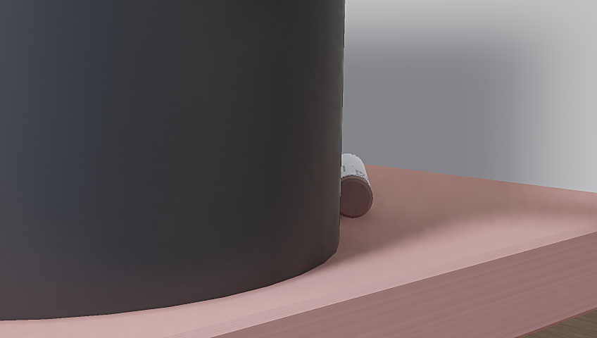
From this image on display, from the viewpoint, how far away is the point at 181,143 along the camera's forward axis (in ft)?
0.771

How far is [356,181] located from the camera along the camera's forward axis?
1.135 ft

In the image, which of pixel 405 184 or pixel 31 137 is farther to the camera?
pixel 405 184

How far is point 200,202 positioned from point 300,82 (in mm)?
43

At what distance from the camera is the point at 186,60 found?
0.233 metres

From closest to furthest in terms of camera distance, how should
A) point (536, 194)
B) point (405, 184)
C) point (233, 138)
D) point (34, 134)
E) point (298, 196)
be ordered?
1. point (34, 134)
2. point (233, 138)
3. point (298, 196)
4. point (536, 194)
5. point (405, 184)

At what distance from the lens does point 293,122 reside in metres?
0.259

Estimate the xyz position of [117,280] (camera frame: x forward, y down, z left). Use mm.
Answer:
(233, 25, 41)

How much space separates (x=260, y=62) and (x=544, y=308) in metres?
0.129

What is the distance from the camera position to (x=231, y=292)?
0.816ft

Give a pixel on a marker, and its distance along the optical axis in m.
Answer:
[354,187], 0.346 m

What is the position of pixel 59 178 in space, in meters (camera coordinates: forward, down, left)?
(0.226, 0.002, 0.053)

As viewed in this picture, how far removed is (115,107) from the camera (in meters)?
0.227

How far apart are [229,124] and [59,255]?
4.9cm

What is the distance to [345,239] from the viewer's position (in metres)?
0.314

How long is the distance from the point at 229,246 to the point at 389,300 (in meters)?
0.046

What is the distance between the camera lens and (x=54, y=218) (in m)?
0.227

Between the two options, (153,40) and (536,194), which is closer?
(153,40)
